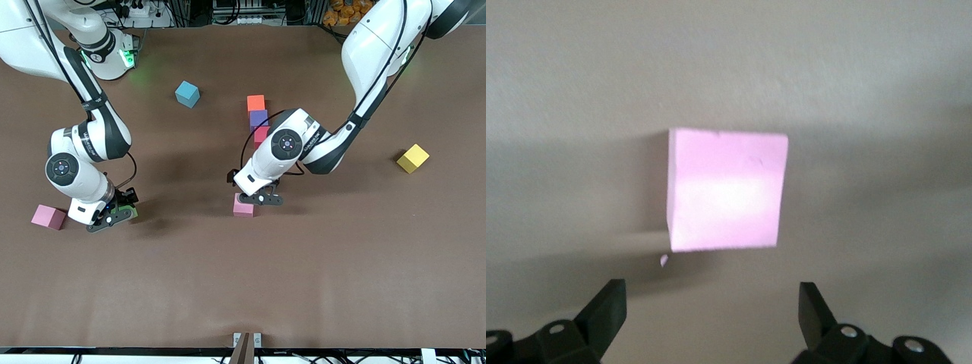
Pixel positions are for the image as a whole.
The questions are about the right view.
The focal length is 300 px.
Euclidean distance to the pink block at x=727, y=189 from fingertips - 0.063 m.
